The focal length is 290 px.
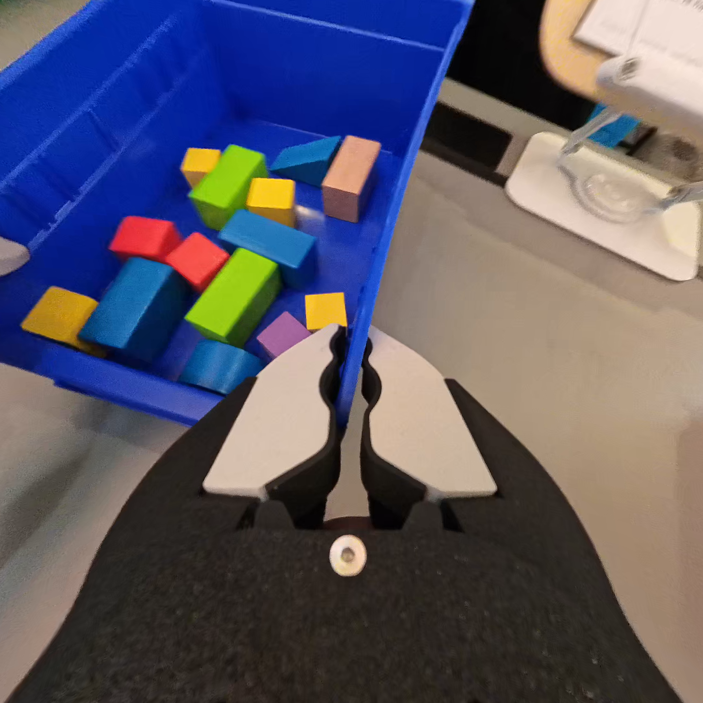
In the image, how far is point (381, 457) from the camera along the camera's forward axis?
0.070m

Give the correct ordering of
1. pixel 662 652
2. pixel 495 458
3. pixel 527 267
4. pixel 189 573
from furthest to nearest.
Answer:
pixel 527 267, pixel 662 652, pixel 495 458, pixel 189 573

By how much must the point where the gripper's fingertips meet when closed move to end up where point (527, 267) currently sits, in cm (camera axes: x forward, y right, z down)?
(16.3, 18.4, -7.7)

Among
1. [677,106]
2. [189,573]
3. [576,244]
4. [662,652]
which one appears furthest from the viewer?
[576,244]

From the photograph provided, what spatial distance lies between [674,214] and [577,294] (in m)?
0.213

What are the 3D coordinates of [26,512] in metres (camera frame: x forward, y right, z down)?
(0.178, -0.196, 0.097)

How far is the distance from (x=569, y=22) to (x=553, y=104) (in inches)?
17.81

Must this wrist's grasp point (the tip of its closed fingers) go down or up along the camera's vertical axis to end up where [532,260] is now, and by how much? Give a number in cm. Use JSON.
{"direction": "up", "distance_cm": 8.7}

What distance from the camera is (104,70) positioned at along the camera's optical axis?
17.7cm

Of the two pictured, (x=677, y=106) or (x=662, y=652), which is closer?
(x=662, y=652)

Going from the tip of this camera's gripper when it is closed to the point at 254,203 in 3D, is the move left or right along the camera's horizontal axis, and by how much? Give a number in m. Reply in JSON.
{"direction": "left", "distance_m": 0.069}

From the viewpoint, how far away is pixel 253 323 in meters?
0.200

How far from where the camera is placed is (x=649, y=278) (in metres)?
0.321

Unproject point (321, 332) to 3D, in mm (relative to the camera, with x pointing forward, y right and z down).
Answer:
(118, -12, -8)

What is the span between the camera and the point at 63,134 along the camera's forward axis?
0.547ft

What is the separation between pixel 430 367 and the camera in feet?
0.328

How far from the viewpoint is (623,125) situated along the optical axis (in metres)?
1.418

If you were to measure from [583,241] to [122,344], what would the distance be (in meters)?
0.442

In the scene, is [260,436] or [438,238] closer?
[260,436]

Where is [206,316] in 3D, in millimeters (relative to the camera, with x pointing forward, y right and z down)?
(178, -88, -21)

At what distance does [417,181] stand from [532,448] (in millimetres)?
300

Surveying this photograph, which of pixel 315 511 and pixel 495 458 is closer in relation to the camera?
pixel 495 458

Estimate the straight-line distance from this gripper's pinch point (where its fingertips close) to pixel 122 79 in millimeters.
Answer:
222

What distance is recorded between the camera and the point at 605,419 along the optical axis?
0.813 feet

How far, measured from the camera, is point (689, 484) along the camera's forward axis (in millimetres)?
234

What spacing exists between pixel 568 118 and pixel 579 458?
678 millimetres
